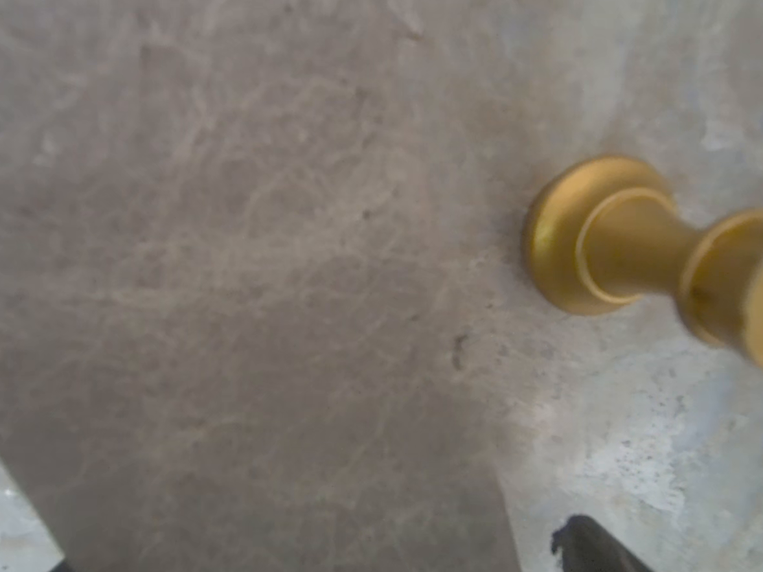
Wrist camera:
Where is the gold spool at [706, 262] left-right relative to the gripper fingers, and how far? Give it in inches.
right by 1.8in
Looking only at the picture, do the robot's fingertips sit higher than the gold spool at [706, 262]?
no
